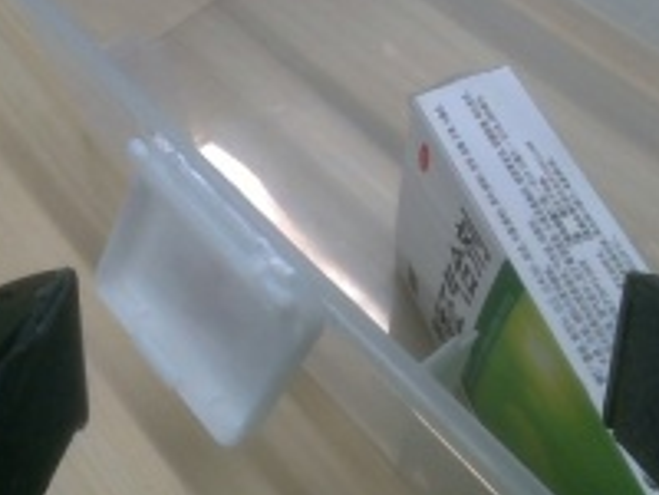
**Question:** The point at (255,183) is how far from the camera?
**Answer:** 11.4 in

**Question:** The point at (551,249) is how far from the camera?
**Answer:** 6.4 in

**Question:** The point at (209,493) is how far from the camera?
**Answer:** 9.1 in

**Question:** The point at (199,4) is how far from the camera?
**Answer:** 13.3 in

